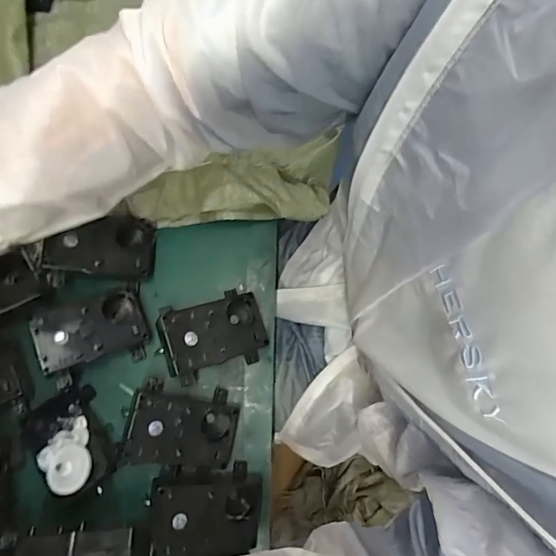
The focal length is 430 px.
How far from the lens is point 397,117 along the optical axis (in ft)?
0.813

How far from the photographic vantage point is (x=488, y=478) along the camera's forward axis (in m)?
0.271

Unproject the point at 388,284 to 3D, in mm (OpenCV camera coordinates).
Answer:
(85, 5, 331)

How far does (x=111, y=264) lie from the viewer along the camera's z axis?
438mm

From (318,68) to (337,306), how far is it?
318 mm

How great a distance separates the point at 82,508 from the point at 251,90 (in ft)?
1.317

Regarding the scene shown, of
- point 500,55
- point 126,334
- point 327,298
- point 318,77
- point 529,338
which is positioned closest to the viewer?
point 500,55

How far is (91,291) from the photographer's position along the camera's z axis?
462 millimetres

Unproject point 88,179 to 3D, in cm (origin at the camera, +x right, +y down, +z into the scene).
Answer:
(-13.7, -7.1, 31.1)

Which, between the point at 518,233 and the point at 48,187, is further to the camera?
the point at 48,187

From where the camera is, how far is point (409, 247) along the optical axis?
28.7 cm

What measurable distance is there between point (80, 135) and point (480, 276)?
0.892 ft

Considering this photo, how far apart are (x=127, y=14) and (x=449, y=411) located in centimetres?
35.7

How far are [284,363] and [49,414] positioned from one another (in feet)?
0.887

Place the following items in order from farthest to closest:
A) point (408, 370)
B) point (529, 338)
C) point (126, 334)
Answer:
point (126, 334) → point (408, 370) → point (529, 338)

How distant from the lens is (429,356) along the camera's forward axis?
13.06 inches

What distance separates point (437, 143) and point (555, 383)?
13.9 cm

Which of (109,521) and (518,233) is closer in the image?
(518,233)

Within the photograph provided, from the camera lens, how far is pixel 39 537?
398 millimetres

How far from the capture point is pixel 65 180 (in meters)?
0.297

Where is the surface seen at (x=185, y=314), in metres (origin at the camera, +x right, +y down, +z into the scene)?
(-0.089, 0.035, 0.414)

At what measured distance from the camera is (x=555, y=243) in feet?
0.651
